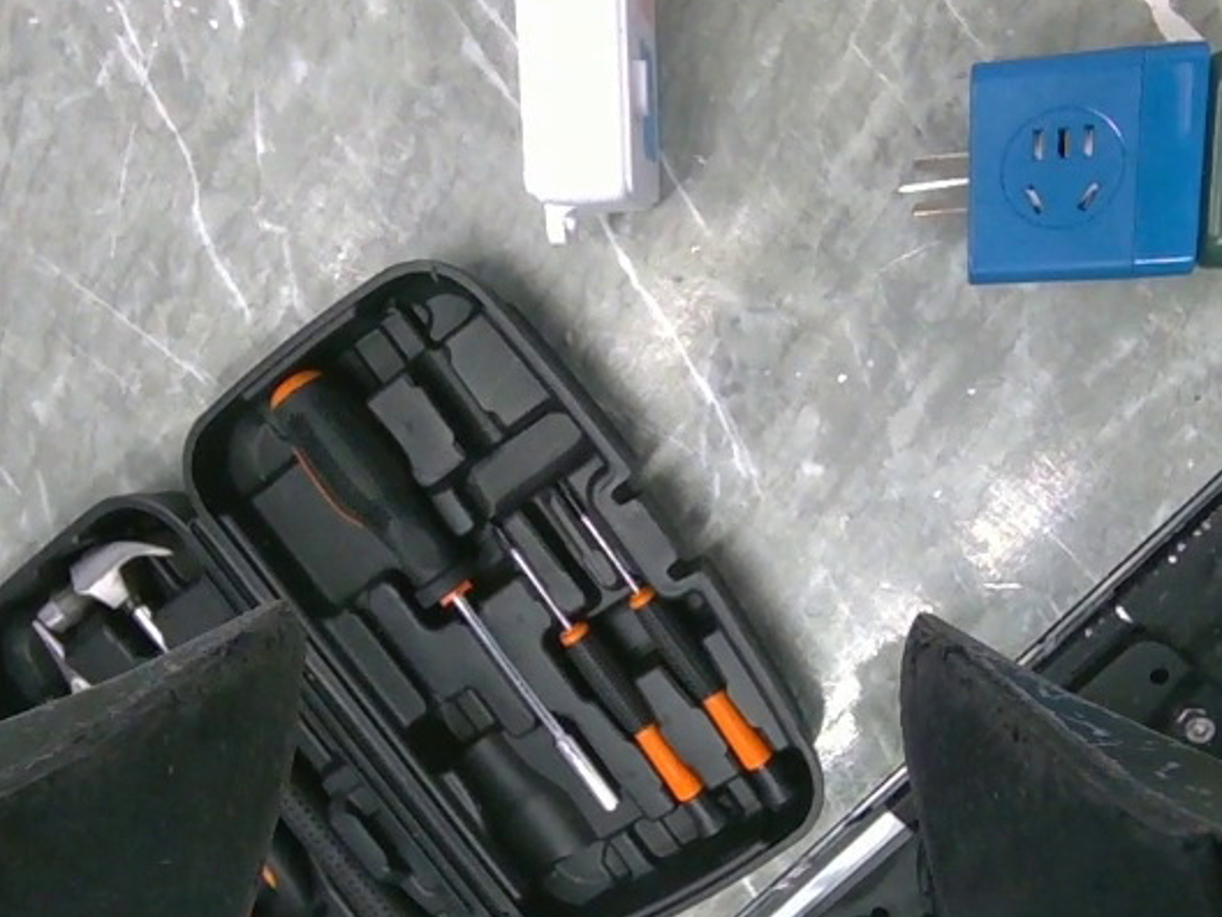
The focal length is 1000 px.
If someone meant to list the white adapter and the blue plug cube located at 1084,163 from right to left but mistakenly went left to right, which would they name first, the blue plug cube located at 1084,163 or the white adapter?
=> the white adapter
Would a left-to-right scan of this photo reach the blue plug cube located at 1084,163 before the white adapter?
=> no
